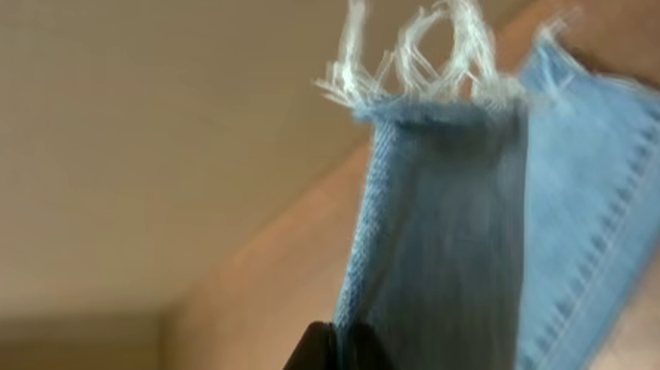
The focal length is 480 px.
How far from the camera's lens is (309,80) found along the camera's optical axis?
356 mm

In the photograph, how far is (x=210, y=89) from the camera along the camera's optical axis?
0.342 m

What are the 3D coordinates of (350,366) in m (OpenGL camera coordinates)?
(0.003, -0.028, -0.074)

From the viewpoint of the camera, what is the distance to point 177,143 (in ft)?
1.315

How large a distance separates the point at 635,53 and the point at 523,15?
8.6cm

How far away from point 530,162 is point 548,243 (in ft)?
0.180

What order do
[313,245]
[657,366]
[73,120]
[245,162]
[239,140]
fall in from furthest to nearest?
[313,245] → [245,162] → [239,140] → [73,120] → [657,366]

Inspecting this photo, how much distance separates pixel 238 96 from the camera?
35.6 cm

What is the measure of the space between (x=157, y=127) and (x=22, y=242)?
0.897ft

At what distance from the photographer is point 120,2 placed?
25.5 cm

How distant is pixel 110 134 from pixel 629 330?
0.369 metres

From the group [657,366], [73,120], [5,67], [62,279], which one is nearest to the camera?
[657,366]

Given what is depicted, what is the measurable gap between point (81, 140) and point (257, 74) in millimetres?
150

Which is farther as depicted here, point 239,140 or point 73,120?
point 239,140

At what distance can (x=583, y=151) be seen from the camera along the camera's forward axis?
28.9cm

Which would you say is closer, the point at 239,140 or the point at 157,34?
the point at 157,34

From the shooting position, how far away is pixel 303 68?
0.341m

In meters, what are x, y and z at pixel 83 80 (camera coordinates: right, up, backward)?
(-0.158, 0.067, -0.306)

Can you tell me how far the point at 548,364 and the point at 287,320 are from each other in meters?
0.329

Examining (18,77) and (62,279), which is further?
(62,279)

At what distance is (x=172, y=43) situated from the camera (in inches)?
11.50

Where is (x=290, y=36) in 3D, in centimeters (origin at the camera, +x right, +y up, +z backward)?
(-2.6, 9.7, -30.8)

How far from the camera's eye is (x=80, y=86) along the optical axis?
1.020 ft
